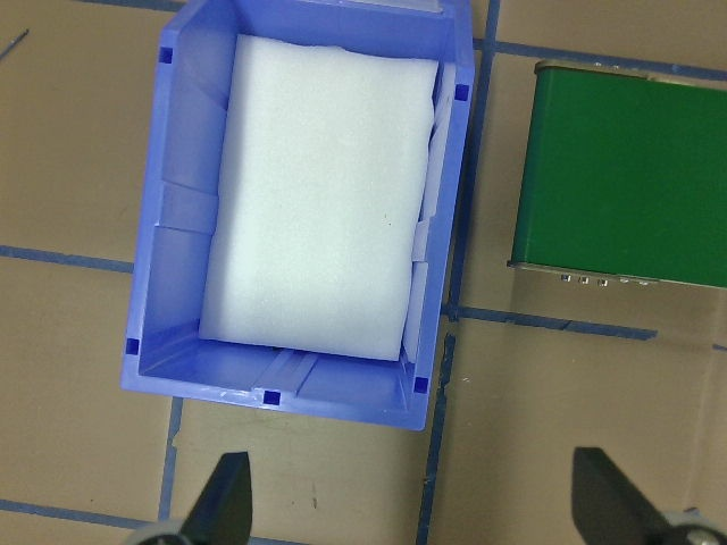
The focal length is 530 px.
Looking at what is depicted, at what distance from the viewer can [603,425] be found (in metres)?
0.471

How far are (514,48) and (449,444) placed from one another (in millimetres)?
357

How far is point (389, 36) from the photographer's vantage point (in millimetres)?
421

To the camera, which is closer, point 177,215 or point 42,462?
point 177,215

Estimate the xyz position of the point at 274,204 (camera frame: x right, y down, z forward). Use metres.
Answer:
(-0.078, -0.057, 0.438)

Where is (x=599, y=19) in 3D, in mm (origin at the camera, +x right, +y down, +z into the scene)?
(201, -221, 457)

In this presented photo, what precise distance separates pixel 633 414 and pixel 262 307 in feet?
1.119

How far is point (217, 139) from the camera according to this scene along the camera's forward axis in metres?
0.425

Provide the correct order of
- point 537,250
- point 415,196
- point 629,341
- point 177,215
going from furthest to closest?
point 629,341, point 415,196, point 537,250, point 177,215

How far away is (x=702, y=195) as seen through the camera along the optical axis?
1.288 feet

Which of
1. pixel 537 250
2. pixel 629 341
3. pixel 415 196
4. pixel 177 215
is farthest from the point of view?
pixel 629 341

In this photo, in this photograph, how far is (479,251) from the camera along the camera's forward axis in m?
0.468

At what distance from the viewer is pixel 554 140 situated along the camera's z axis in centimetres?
39.4

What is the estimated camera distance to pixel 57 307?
481mm

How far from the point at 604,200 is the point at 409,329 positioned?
0.176 m

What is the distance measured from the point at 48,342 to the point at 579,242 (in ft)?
1.542

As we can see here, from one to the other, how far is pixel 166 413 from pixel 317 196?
24.4 cm

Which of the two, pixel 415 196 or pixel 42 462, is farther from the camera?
pixel 42 462

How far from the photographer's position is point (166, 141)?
33.9cm

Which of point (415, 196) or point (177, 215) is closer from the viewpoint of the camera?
point (177, 215)

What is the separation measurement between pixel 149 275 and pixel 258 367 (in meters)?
0.104

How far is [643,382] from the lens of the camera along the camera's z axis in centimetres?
46.8

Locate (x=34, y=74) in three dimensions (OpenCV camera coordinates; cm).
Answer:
(-30.2, -18.0, 47.3)
